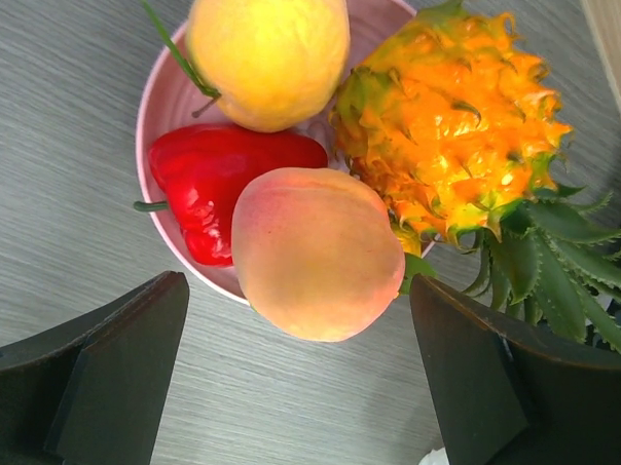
Work out whether the orange pineapple @ <450, 127> or the pink plate @ <160, 106> is the more distant one. Reply in plain English.
I think the pink plate.
Find the depth of the spot at pixel <145, 24>. Give it in mm. Reply in plain English.
The depth is 220 mm.
How far apart, point to point, are the shiny red fruit @ <216, 182> and the spot at pixel <241, 319> (mm)? Reply in plain English.
Roughly 136 mm.
distance camera the shiny red fruit @ <216, 182>
Give it in mm. Reply in plain English.
About 184 mm from the camera.
Which is closer: the spot at pixel <241, 319>, the spot at pixel <172, 144>? Reply in plain English.
the spot at pixel <172, 144>
